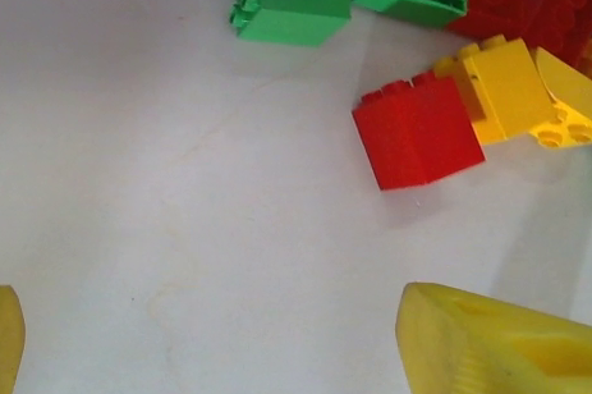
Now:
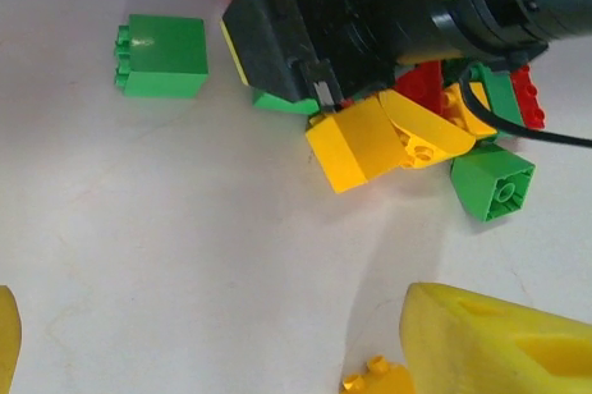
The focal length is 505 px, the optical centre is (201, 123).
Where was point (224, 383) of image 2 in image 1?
[340, 380]
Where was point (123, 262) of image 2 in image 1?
[233, 235]
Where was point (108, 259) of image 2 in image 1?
[216, 229]
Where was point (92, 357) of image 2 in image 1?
[196, 342]
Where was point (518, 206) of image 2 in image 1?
out of view
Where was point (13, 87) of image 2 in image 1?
[111, 18]
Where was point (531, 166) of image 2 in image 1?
out of view
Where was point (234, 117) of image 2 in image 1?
[362, 72]
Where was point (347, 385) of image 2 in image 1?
out of view
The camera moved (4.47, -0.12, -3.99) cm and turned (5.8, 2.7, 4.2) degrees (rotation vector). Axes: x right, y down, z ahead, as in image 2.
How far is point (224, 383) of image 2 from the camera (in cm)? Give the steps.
In image 1: (340, 380)
Lens distortion: small
Corrected for the turn = (340, 380) rotated by (-5.8, -2.7, -4.2) degrees = (343, 433)
Shift in x = 343 - 224 = 119 px
Pixels from centre = 343 - 201 = 142 px
Depth = (focal length * move right - pixels from centre * move ahead) / shift = (505 * 4.47 - 142 * (-3.99)) / 119 = (2257.35 - (-566.58)) / 119 = 2823.93 / 119 = 23.7 cm
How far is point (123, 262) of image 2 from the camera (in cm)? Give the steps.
In image 1: (233, 235)
Lens distortion: small
Corrected for the turn = (233, 235) rotated by (-5.8, -2.7, -4.2) degrees = (220, 288)
Shift in x = 220 - 123 = 97 px
Pixels from centre = 220 - 201 = 19 px
Depth = (focal length * move right - pixels from centre * move ahead) / shift = (505 * 4.47 - 19 * (-3.99)) / 97 = (2257.35 - (-75.81)) / 97 = 2333.16 / 97 = 24.1 cm
